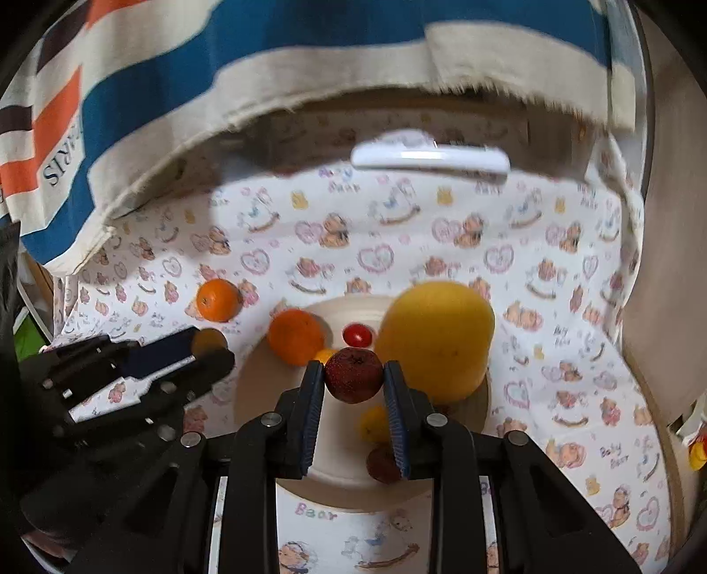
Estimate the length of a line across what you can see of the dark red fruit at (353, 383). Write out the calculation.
Real size ~ 2.6 cm
Edges: (353, 347), (353, 403)
Size in the image = 403 - 347 = 56 px
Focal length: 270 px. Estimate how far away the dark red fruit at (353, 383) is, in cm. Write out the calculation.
Depth = focal length * real size / size in the image = 270 * 2.6 / 56 = 12.5 cm
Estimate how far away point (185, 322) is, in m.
0.301
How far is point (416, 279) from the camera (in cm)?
27.9
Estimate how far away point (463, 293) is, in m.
0.155
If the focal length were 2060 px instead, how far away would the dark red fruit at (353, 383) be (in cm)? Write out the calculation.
Depth = focal length * real size / size in the image = 2060 * 2.6 / 56 = 95.6 cm
